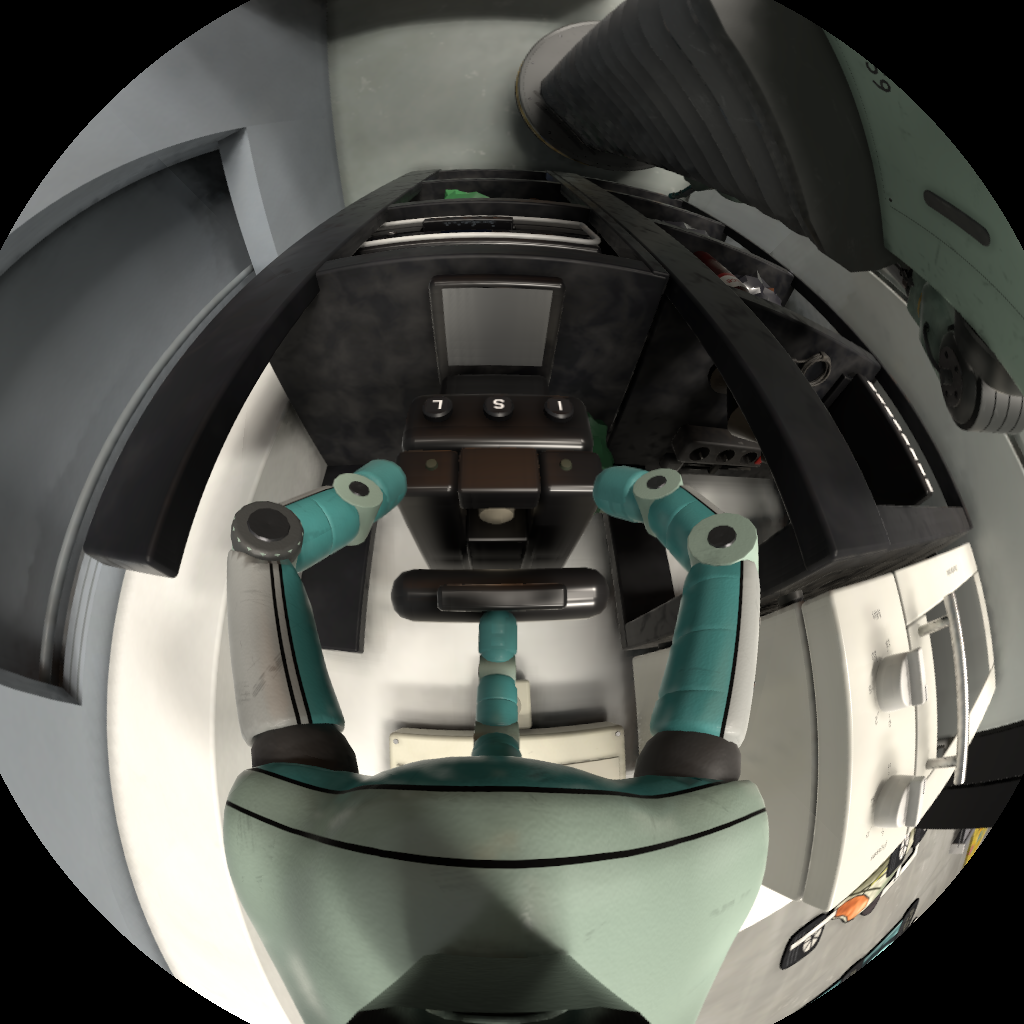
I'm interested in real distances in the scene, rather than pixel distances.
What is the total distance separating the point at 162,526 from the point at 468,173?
131.5 cm

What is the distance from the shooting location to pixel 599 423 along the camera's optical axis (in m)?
0.47

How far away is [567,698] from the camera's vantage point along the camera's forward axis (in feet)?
1.55

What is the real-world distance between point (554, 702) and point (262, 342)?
57.0 cm

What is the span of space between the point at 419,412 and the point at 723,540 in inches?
7.94

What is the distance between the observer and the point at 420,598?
0.17 m

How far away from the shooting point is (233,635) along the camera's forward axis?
4.6cm

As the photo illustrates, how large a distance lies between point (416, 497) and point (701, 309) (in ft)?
1.00

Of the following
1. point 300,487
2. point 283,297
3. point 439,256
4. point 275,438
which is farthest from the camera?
point 300,487

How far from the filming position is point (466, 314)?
319 mm

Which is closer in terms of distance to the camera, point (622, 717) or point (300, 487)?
point (622, 717)

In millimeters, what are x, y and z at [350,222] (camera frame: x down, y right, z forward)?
(-458, -255, 370)

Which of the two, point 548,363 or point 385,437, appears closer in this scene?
point 548,363

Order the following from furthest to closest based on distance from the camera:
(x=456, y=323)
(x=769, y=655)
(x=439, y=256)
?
(x=456, y=323)
(x=439, y=256)
(x=769, y=655)

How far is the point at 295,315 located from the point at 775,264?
937 millimetres

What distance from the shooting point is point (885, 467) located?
12.21 inches

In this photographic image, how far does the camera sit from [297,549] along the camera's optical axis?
6.7cm

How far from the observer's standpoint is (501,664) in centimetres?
14.2

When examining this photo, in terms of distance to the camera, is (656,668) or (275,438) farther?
(275,438)

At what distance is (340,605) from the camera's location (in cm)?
46.3

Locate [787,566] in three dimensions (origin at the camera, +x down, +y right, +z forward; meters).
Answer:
(0.037, 0.186, 0.181)

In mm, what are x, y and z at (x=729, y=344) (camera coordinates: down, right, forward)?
(-141, 183, 228)

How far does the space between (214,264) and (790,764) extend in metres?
1.37
